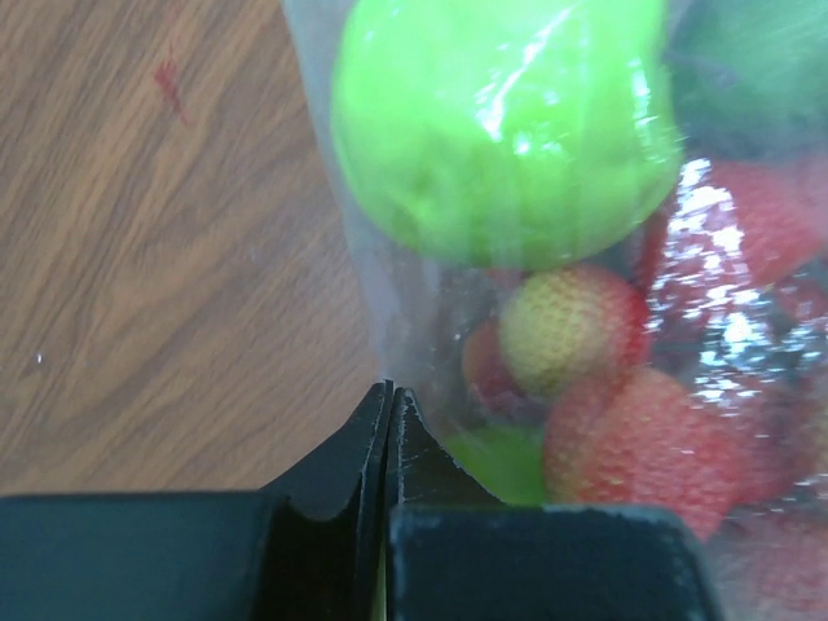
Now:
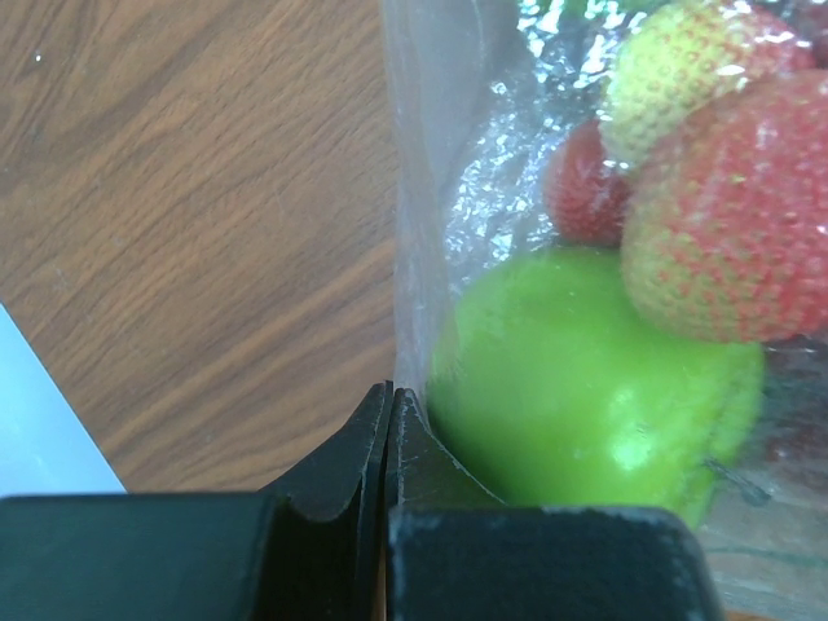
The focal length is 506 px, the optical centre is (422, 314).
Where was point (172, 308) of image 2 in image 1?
hidden
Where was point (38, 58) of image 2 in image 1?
[39, 358]
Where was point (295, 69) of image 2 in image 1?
[278, 341]
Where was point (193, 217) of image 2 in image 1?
[204, 474]
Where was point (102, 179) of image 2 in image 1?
[111, 452]
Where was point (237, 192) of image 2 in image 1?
[242, 447]
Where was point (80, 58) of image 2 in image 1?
[79, 354]
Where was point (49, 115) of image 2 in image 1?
[54, 404]
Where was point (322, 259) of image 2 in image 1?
hidden
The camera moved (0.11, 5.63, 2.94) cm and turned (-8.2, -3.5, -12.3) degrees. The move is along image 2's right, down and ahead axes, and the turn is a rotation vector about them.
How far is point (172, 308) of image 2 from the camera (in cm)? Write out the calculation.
Match in image 1: hidden, so can't triangulate
Estimated depth ≈ 21.4 cm
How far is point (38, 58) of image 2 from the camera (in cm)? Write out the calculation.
Match in image 1: (39, 358)
Lens distortion: small
Corrected for the turn = (39, 358) rotated by (8.2, 3.5, 12.3) degrees = (89, 209)
Parallax in y = 209 - 58 = 151 px
Pixels from centre = 209 - 314 = -105 px
Depth = (focal length * move down - pixels from centre * move ahead) / parallax = (506 * 5.63 - (-105) * 2.94) / 151 = (2848.78 - (-308.7)) / 151 = 3157.48 / 151 = 20.9 cm
